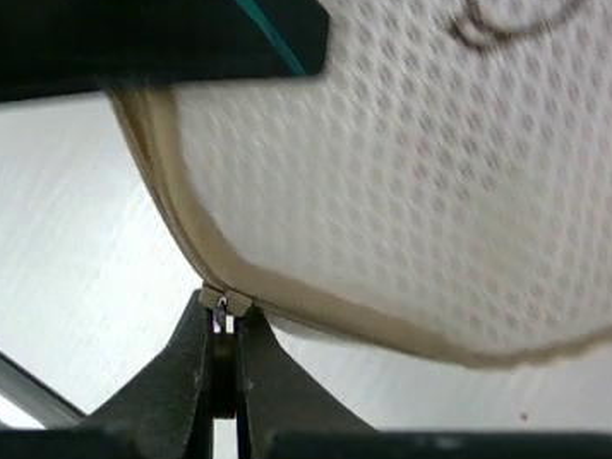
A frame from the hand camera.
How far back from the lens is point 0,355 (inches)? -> 10.5 inches
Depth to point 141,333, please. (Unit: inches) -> 10.0 inches
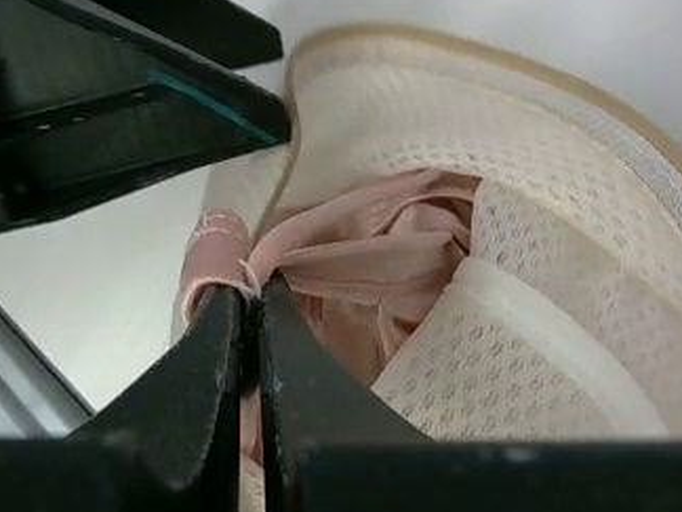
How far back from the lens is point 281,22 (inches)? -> 14.8 inches
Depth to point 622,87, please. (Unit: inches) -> 12.3 inches
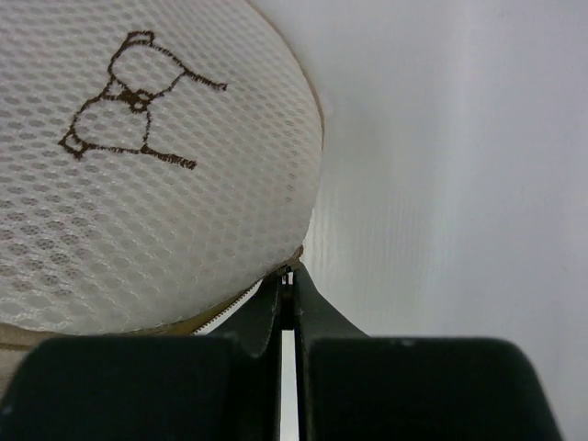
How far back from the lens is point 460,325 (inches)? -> 8.6 inches
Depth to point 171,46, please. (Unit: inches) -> 4.5 inches
